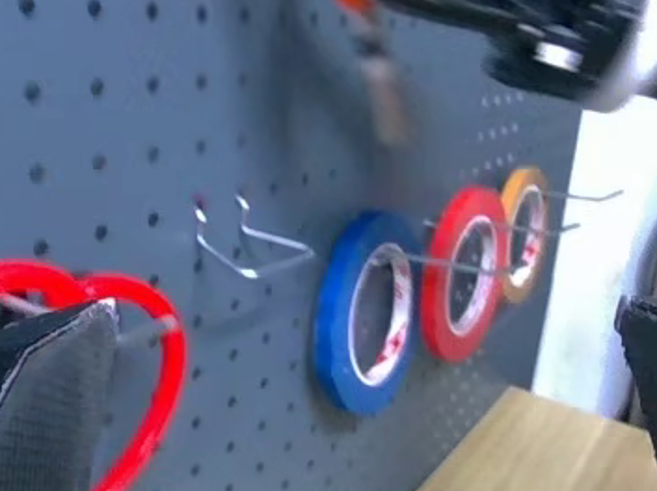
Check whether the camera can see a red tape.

Yes

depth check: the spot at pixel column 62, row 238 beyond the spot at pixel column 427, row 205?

No

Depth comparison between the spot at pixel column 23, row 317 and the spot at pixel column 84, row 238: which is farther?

spot at pixel column 84, row 238

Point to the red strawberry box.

No red strawberry box in view

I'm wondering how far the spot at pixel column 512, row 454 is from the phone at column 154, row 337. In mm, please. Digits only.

Phone not visible

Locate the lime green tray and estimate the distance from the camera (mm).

Not found

